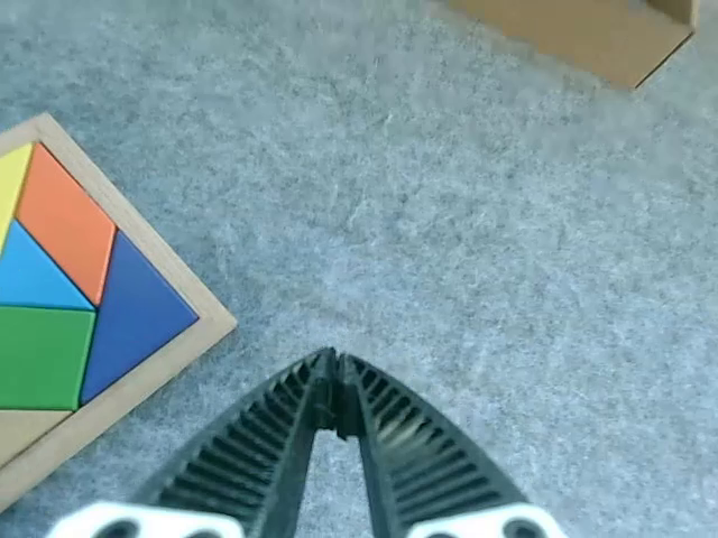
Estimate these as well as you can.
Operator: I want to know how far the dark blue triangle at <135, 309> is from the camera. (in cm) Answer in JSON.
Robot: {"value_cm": 18.8}
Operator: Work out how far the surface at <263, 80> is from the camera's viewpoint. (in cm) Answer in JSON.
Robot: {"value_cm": 25.1}
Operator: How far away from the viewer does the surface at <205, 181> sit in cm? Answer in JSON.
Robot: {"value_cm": 22.4}
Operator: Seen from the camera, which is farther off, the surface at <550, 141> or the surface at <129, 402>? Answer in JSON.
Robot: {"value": "surface at <550, 141>"}
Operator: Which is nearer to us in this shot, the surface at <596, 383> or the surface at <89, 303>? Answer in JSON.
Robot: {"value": "surface at <89, 303>"}
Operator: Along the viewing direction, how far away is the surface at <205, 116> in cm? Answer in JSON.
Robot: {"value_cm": 23.6}
